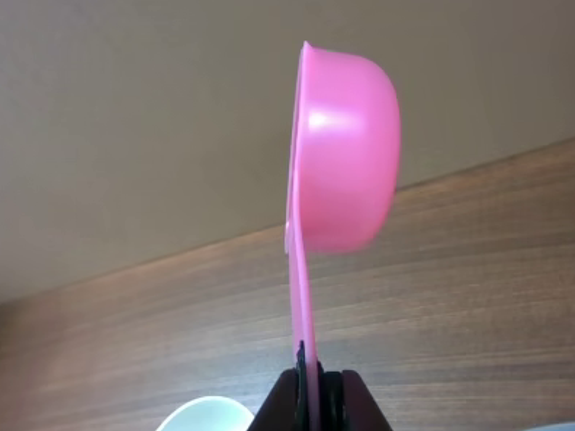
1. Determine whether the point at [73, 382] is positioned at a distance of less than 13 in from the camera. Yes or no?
no
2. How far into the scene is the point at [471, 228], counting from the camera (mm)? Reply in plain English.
The camera sees the point at [471, 228] at a depth of 491 mm.
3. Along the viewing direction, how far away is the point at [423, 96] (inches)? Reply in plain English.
In this image, the depth of the point at [423, 96] is roughly 17.5 in.
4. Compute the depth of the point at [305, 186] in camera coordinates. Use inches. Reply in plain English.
Seen from the camera, the point at [305, 186] lies at a depth of 4.8 in.
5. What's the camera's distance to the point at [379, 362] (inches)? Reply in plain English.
In camera coordinates, the point at [379, 362] has a depth of 18.8 in.
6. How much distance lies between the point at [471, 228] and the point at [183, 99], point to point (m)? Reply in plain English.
Measured point to point, the point at [471, 228] and the point at [183, 99] are 0.326 m apart.
